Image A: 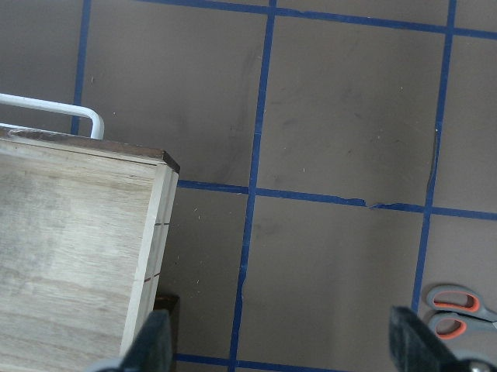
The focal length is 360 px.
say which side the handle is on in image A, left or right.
left

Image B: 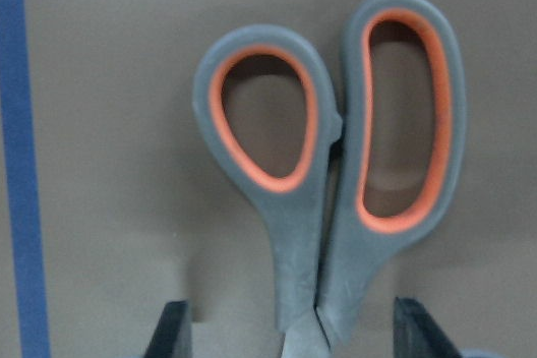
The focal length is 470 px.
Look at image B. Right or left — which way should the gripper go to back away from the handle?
left

